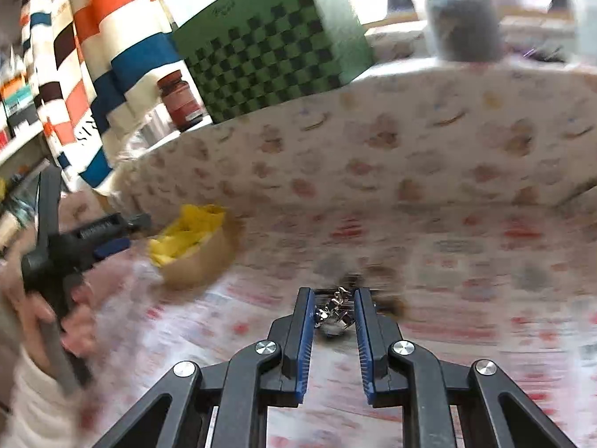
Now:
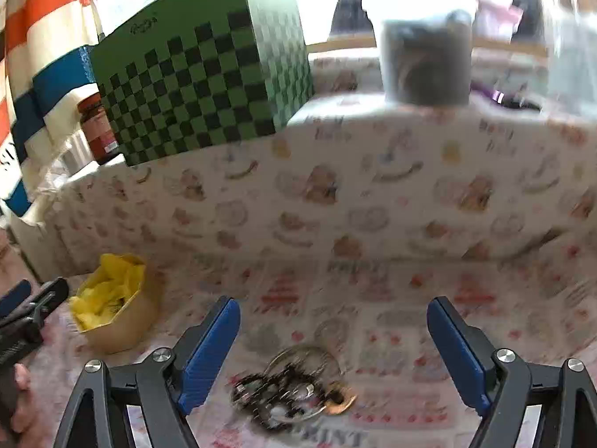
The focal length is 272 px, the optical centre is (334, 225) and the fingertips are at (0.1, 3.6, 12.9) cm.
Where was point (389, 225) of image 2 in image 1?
[444, 167]
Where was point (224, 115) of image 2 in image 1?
[299, 74]
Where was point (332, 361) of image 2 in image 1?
[392, 280]
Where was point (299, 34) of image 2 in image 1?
[356, 11]
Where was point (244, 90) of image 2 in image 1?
[315, 54]
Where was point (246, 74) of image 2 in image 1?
[315, 42]
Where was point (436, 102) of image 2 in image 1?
[474, 59]
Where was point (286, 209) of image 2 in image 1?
[354, 155]
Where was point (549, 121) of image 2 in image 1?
[574, 71]
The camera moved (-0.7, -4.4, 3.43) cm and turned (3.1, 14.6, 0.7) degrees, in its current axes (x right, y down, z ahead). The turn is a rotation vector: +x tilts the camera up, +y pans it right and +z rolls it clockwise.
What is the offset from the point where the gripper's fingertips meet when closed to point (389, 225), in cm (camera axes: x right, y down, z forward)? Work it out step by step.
Match in image 1: (444, 167)
Lens distortion: too large to triangulate
Estimated depth: about 23.8 cm
Right of the camera = (x - centre x) * depth / focal length = (389 - 334) * 23.8 / 272 = 4.8 cm
Down from the camera = (y - centre y) * depth / focal length = (225 - 225) * 23.8 / 272 = 0.0 cm
From the fingertips = (right, down, depth) - fingertips = (4.8, 0.0, 23.8) - (0.1, 3.6, 12.9) = (4.7, -3.6, 10.9) cm
Would the fingertips close on that exact spot? no
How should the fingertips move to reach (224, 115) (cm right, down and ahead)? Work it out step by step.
Match in image 1: (299, 74)
Lens distortion: too large to triangulate
Estimated depth: about 17.1 cm
Right of the camera: about -7.8 cm
Down from the camera: about -7.9 cm
From the fingertips = (right, down, depth) - fingertips = (-7.8, -7.9, 17.1) - (0.1, 3.6, 12.9) = (-7.9, -11.5, 4.2) cm
Would the fingertips close on that exact spot? no
